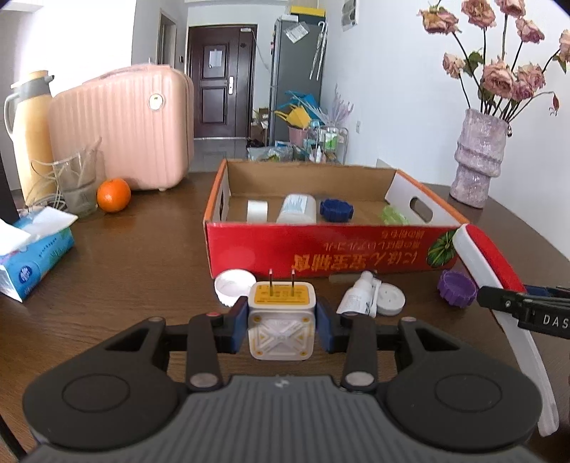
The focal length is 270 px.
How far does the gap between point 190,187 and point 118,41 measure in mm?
2570

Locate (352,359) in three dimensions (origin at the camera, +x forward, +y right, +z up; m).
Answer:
(0.070, 0.020, -0.036)

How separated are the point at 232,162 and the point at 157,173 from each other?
0.15 meters

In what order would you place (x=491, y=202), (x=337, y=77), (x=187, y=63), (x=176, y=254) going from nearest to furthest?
(x=176, y=254)
(x=491, y=202)
(x=337, y=77)
(x=187, y=63)

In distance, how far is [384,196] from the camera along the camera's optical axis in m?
0.50

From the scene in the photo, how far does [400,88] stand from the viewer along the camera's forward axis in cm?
117.9

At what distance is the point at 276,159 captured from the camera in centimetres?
261.7

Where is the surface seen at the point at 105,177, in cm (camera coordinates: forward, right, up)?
(42.5, -34.5, 11.5)

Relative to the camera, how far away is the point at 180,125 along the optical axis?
0.42m

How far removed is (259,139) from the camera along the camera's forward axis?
3.90 meters

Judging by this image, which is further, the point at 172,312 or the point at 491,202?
the point at 491,202

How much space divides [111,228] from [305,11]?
3.24 meters

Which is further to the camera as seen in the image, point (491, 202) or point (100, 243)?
point (491, 202)

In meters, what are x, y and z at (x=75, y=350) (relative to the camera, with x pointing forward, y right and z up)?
(0.174, -0.192, -0.105)

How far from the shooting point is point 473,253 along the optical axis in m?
0.20

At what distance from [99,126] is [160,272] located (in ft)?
1.06

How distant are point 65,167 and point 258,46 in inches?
178.20

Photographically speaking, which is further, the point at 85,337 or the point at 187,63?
the point at 187,63

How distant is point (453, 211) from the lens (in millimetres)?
322

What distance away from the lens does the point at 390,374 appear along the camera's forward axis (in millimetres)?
189

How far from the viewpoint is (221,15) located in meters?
3.23

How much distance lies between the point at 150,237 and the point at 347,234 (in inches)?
10.36

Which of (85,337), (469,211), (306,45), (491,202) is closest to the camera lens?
(85,337)
